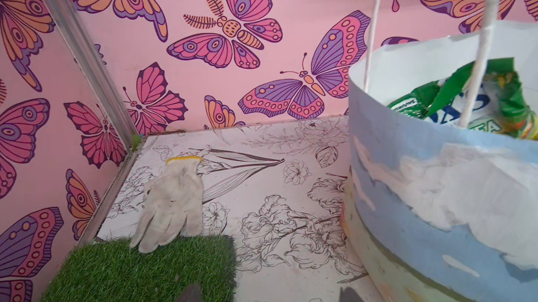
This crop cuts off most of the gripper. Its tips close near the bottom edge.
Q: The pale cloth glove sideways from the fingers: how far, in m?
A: left 0.176
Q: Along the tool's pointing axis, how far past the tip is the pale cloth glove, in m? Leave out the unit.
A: 0.287
